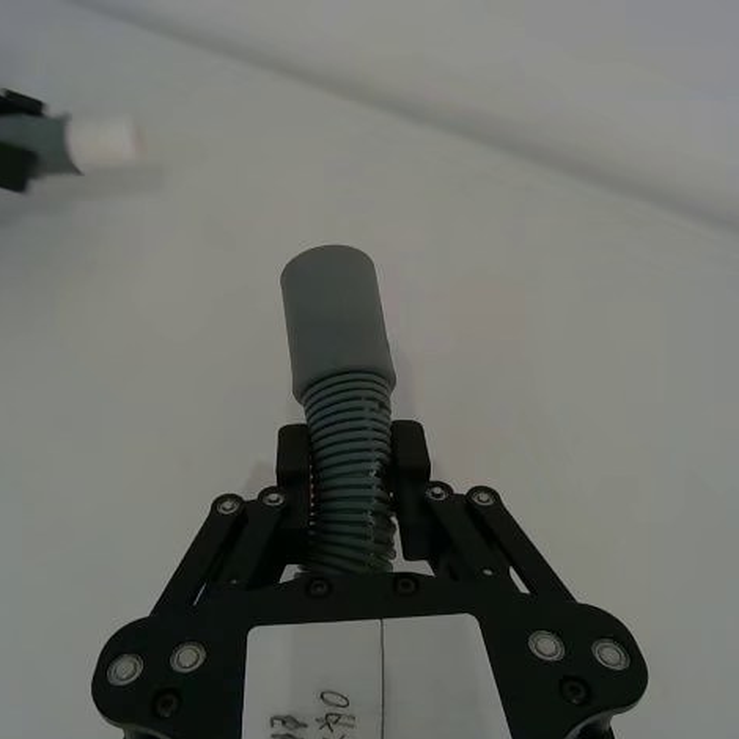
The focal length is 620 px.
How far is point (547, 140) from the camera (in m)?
0.350
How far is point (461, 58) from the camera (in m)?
0.372
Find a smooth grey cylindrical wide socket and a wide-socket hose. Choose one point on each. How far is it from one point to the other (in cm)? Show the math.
Smooth grey cylindrical wide socket: at (332, 323), depth ~ 17.9 cm
Wide-socket hose: at (348, 474), depth ~ 16.5 cm
Difference across the image ~ 4.2 cm
Depth difference = 17.9 - 16.5 = 1.4 cm
Straight-line distance = sqrt(difference across the image**2 + depth difference**2) = sqrt(4.2**2 + 1.4**2) = 4.4 cm
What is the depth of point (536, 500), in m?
0.224
